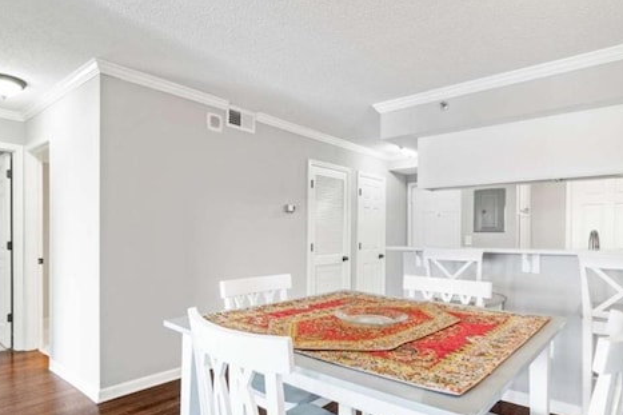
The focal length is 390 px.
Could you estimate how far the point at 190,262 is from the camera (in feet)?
10.8

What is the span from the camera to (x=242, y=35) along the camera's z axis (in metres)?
2.47

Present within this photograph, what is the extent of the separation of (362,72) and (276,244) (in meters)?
1.95

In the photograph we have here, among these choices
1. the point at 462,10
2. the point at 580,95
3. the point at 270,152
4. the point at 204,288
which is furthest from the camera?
the point at 270,152

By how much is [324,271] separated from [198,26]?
10.1 feet

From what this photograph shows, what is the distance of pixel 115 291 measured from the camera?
9.31ft

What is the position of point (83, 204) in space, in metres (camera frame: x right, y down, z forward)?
(-1.72, -0.01, 2.99)

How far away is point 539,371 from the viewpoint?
137 cm

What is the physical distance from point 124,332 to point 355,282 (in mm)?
3018

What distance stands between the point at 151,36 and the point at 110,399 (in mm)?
2468

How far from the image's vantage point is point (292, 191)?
14.2 ft

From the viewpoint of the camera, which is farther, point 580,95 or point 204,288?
point 204,288

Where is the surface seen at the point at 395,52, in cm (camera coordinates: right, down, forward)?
(56, -101, 264)

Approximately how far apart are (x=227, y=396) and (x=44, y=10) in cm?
232

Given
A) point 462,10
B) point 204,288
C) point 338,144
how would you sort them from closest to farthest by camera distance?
point 462,10, point 204,288, point 338,144

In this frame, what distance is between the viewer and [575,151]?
2.89 metres

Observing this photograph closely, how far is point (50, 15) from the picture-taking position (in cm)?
229

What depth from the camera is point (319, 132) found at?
185 inches

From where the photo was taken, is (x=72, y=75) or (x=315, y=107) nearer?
(x=72, y=75)

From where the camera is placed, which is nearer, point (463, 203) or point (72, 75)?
point (72, 75)

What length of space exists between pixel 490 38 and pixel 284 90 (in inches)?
63.6

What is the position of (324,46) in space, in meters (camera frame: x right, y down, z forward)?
(0.09, -1.03, 2.59)

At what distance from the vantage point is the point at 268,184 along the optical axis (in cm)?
408
